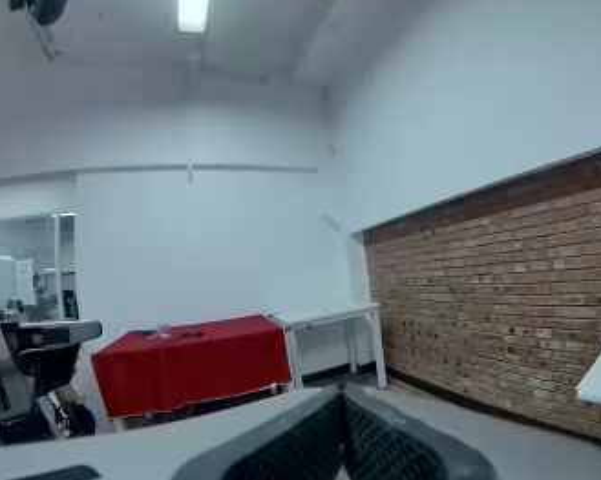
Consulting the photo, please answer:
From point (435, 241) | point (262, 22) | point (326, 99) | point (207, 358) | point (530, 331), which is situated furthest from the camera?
point (326, 99)

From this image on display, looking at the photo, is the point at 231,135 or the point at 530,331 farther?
the point at 231,135

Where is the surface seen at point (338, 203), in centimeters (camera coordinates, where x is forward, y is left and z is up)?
(279.7, -38.7, 37.6)

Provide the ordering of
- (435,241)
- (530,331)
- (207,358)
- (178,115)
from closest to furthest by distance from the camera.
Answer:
1. (530,331)
2. (207,358)
3. (435,241)
4. (178,115)

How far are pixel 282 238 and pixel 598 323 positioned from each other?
2363 mm

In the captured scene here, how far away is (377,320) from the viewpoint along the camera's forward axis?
2.170 m

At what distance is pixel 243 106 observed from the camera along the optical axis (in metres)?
2.644

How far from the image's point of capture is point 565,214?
93.9 cm

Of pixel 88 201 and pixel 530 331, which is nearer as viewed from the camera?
pixel 530 331

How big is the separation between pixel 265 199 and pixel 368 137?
108.1cm

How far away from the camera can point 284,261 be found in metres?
2.547

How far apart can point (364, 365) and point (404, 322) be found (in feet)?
2.458

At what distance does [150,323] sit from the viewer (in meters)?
2.167

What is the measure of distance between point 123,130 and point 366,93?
2.210m

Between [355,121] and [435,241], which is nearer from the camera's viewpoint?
[435,241]

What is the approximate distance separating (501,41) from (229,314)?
8.833 feet

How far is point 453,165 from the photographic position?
144.2 centimetres

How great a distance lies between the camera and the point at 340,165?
2.755 meters

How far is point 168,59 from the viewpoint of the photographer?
2.497 metres

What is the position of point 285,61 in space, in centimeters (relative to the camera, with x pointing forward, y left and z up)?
(256.4, 19.2, 181.0)

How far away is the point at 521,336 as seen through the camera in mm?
1157

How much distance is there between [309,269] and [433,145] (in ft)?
5.087

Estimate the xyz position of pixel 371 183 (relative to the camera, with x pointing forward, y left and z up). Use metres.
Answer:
(2.263, -0.595, 0.486)
